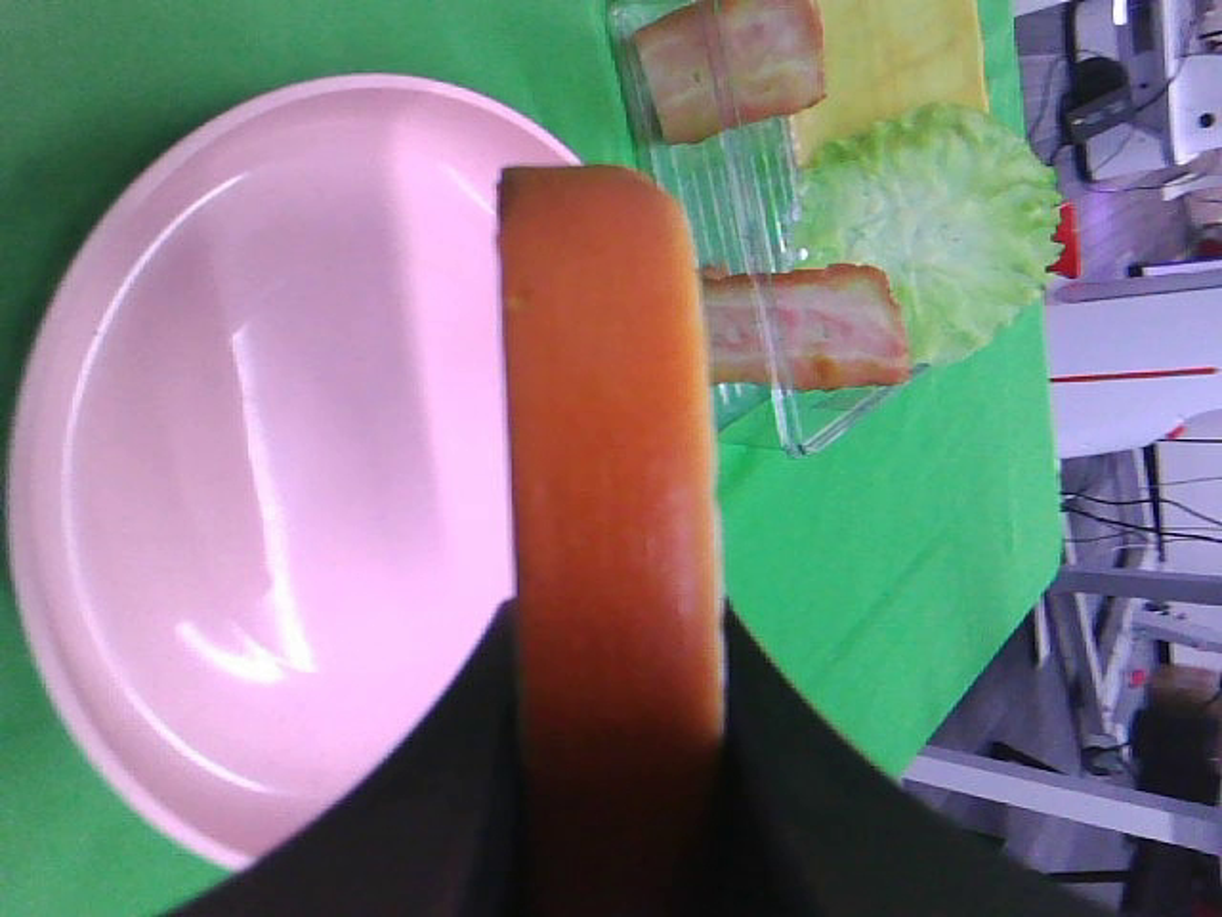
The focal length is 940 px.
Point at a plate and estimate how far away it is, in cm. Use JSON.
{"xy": [260, 543], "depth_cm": 24.0}
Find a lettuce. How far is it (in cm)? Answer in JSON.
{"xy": [940, 199], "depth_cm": 42.3}
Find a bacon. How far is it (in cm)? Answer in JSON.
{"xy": [770, 56], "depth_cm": 31.5}
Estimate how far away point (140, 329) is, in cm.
21.5
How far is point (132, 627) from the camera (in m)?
0.211
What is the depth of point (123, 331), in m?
0.211
